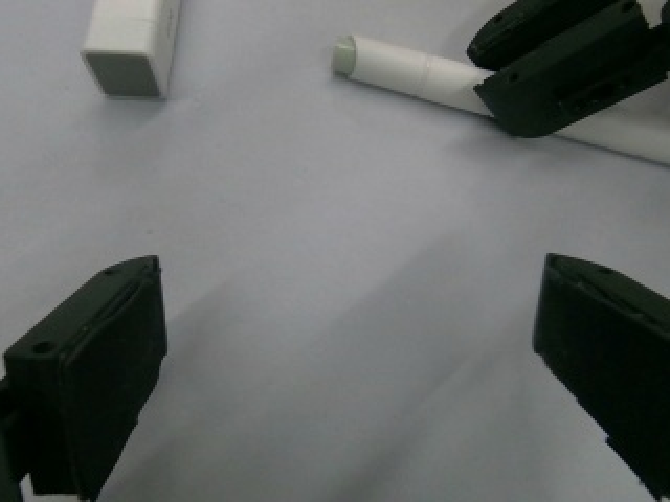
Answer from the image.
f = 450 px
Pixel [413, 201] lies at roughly 5.2in from the camera.
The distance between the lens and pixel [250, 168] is 5.1in.
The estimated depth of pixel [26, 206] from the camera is 4.6in.
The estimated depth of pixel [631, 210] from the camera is 5.5in.
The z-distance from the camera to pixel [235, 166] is 5.1in.
